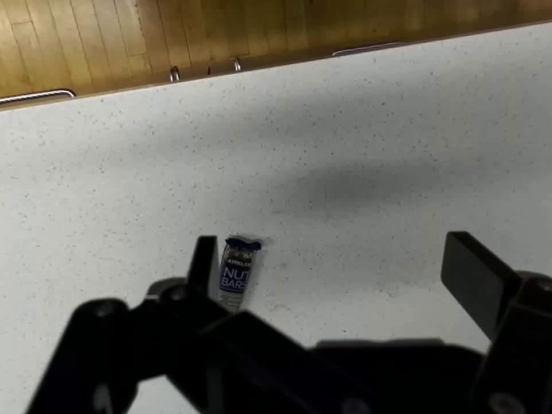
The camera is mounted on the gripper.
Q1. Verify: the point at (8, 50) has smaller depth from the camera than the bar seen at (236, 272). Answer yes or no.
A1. no

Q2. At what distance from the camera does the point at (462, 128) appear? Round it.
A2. I'd estimate 47 cm.

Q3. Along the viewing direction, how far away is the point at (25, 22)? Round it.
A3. Roughly 114 cm.

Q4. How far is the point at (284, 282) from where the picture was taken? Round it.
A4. The point at (284, 282) sits about 52 cm away.

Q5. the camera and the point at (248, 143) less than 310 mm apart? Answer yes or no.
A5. no

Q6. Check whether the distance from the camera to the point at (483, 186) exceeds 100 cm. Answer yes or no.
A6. no

